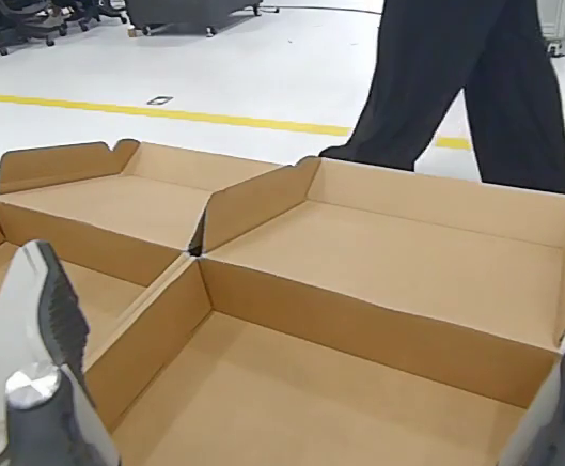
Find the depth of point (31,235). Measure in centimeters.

62.8

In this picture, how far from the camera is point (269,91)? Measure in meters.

2.580

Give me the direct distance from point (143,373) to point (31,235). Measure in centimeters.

27.9

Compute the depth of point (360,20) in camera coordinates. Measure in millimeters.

3438

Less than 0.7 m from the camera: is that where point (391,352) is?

yep

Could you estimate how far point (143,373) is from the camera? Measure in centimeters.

44.7

